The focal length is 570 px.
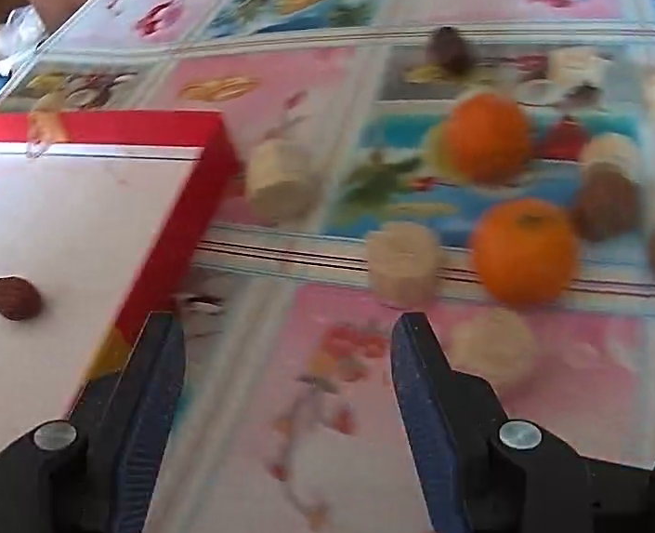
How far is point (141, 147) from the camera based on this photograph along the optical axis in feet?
0.920

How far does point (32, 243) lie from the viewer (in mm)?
262

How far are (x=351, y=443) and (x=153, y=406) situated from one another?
9.3 cm

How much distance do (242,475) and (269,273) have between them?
0.267 ft

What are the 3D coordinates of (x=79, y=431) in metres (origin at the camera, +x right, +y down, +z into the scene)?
(-0.038, 0.027, 0.081)

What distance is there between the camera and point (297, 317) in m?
0.208

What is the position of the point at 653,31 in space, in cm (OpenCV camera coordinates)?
(17.2, -11.3, 24.3)

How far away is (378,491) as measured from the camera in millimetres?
162

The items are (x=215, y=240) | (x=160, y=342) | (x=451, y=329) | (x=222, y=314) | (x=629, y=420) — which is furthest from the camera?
(x=215, y=240)

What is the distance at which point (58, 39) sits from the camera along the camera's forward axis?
412 millimetres

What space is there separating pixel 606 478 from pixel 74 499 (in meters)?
0.078

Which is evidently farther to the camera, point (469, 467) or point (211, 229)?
point (211, 229)

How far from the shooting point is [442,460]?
0.275 ft

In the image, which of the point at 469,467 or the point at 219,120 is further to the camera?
the point at 219,120

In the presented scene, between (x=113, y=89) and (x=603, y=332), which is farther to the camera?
(x=113, y=89)

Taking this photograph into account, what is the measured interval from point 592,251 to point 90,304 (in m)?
0.200

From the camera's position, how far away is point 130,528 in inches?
2.93

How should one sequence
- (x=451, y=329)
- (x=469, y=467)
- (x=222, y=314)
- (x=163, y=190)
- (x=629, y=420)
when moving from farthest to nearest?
(x=163, y=190) > (x=222, y=314) > (x=451, y=329) > (x=629, y=420) > (x=469, y=467)

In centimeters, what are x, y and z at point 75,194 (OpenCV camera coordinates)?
(-13.2, -3.5, 27.8)

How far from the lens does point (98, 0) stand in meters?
0.442

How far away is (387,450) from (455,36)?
0.191 meters

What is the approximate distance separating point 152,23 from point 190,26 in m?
0.045

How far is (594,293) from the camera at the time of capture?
0.180 metres
